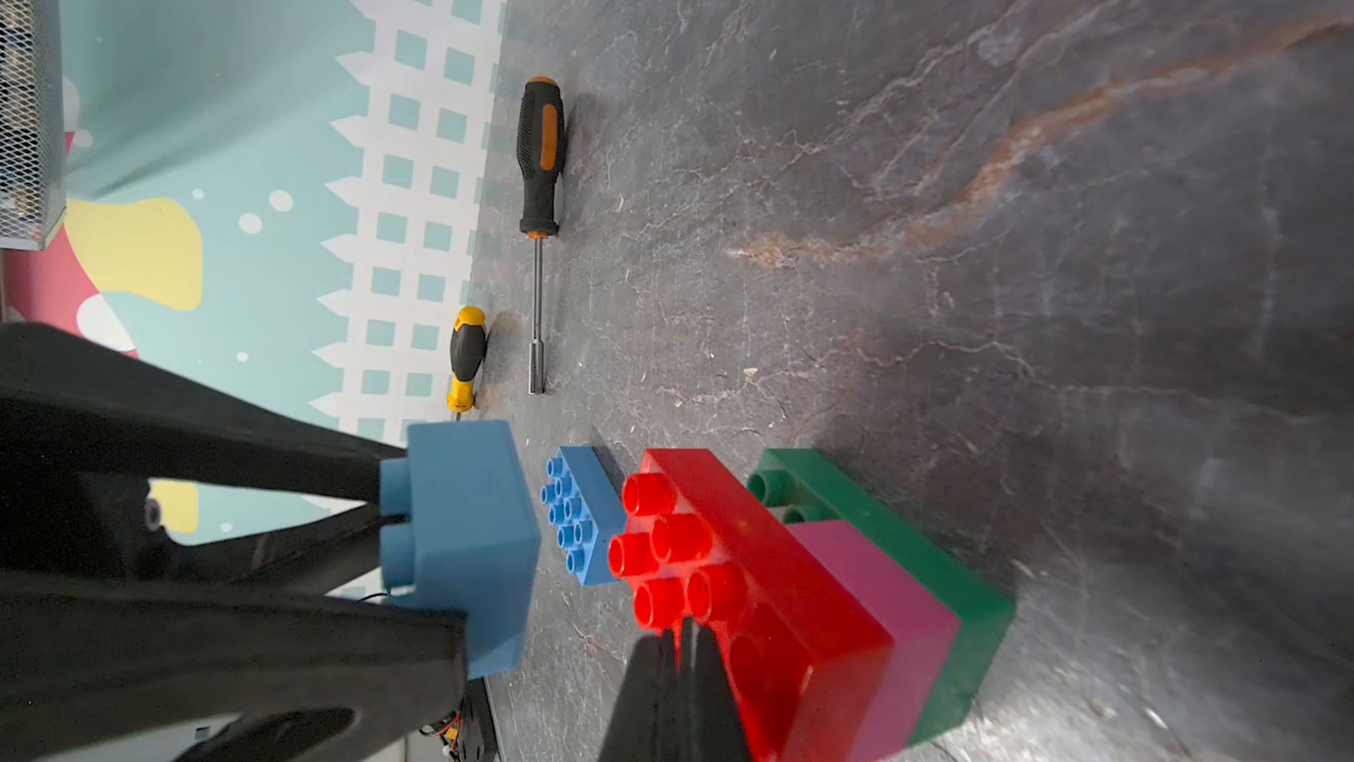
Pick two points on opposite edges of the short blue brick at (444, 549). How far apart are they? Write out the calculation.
True size ≈ 2.5 cm
Endpoints: (380, 551), (538, 548)
Size in pixels = √((538 - 380)² + (551 - 548)²) = 158 px
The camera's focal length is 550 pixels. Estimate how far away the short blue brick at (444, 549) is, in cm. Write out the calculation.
Depth = focal length · true size / size in pixels = 550 · 2.5 / 158 = 8.7 cm
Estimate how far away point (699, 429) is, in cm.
21.6
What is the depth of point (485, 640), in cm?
9.5
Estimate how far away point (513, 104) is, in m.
0.509
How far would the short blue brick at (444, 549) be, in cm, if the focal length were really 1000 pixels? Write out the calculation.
Depth = focal length · true size / size in pixels = 1000 · 2.5 / 158 = 15.8 cm
